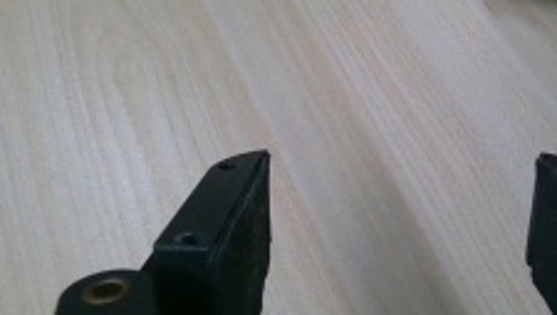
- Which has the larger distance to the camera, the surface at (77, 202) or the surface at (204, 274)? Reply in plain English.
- The surface at (77, 202) is further away.
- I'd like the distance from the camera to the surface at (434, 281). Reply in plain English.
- The surface at (434, 281) sits about 5.9 inches away.
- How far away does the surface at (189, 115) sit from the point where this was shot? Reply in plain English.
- Somewhere near 7.3 inches.
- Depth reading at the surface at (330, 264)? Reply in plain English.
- It's about 6.3 inches away.
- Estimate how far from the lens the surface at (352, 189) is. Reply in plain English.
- It's 6.5 inches away.
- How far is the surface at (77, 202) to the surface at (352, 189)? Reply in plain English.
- About 3.6 inches.
